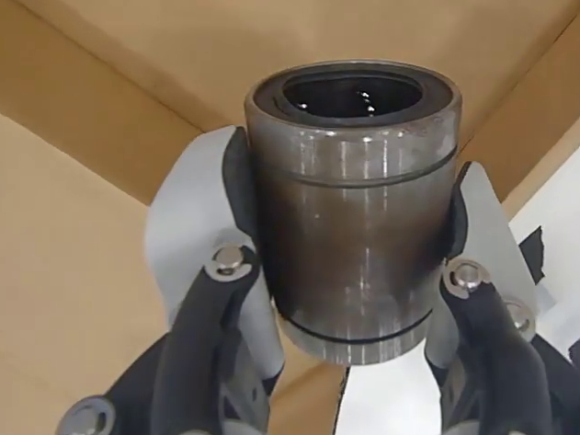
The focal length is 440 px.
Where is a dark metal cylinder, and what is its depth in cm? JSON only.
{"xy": [355, 146], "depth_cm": 8.7}
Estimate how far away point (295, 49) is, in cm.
19.7
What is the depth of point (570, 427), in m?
0.07
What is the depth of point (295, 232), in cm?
9.8
